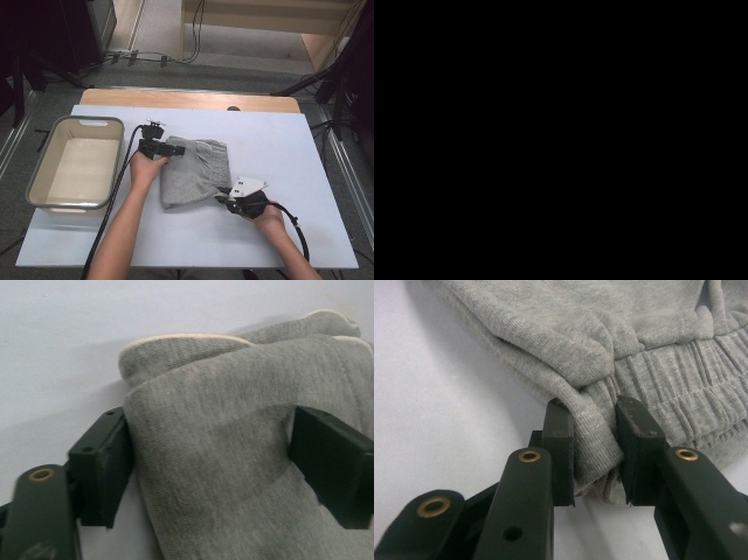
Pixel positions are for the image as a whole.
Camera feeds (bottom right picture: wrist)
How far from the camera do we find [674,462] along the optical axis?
0.061m

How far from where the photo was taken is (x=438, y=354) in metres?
0.135

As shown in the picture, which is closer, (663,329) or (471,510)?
(471,510)

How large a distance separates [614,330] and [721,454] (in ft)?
0.251

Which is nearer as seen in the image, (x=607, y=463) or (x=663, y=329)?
(x=607, y=463)

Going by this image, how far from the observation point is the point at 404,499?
0.100 m

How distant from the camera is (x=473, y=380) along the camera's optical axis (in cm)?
13.0

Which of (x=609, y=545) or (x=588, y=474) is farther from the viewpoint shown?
(x=609, y=545)

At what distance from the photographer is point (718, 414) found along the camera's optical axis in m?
0.103

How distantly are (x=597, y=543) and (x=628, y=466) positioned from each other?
0.046 m

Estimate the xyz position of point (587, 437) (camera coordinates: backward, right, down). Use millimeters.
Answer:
(-76, 8, 5)

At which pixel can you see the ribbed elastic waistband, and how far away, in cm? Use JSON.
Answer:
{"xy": [701, 372], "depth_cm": 11.0}

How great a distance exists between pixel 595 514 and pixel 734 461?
7.8cm

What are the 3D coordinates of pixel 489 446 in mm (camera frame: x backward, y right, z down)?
(-115, -32, 12)

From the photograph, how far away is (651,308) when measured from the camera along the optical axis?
0.450 feet

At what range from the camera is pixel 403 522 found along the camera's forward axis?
2.06 inches

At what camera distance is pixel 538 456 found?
0.065 m

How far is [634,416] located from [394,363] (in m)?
0.120
